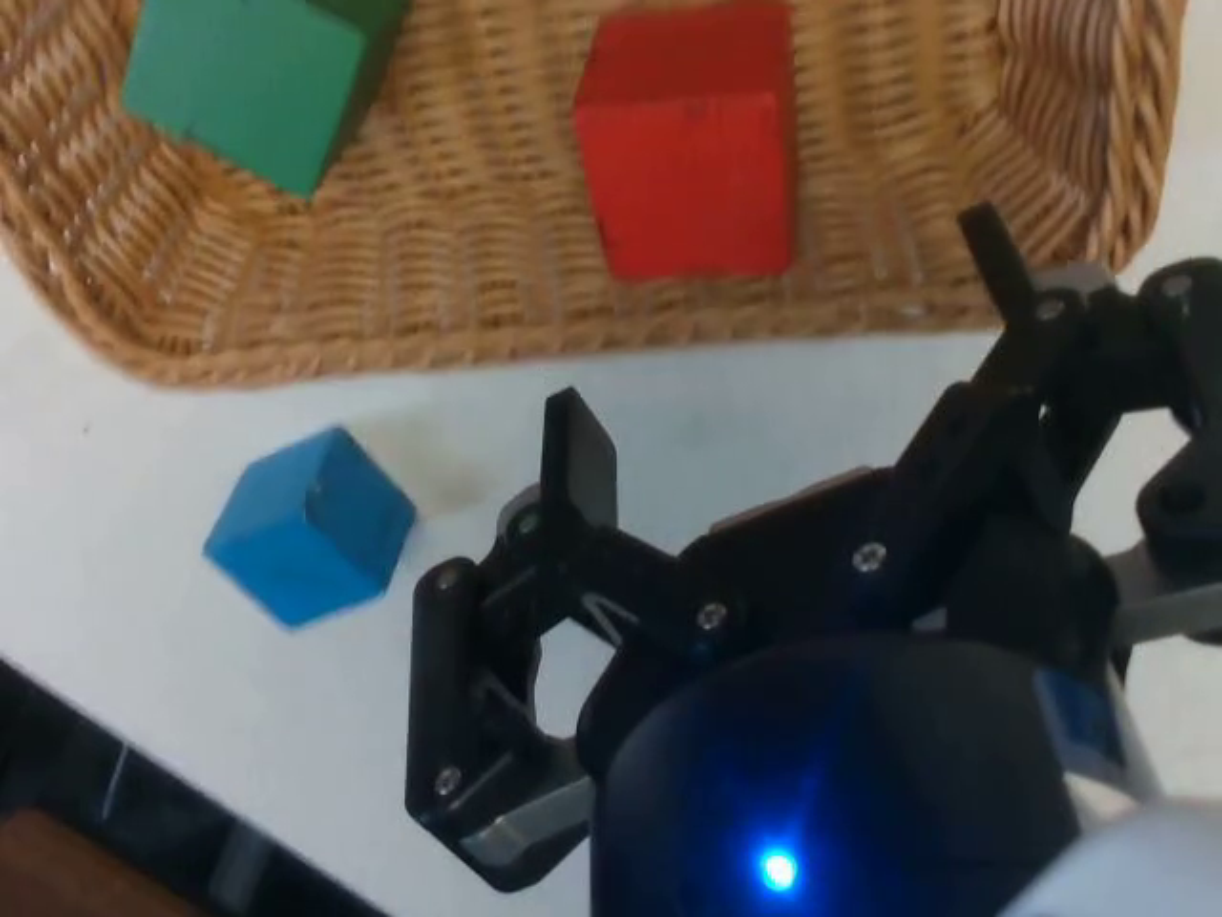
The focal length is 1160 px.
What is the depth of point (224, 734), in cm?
58.5
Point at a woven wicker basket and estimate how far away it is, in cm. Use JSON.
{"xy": [478, 316], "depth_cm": 32.4}
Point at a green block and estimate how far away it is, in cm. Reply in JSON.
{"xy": [247, 79], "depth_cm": 27.5}
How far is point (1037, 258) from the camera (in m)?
0.295
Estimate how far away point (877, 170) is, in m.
0.326
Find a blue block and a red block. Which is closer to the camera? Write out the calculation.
Blue block: at (308, 526), depth ≈ 40.3 cm
Red block: at (688, 138), depth ≈ 27.3 cm
Comparison: 27.3 < 40.3
Answer: red block
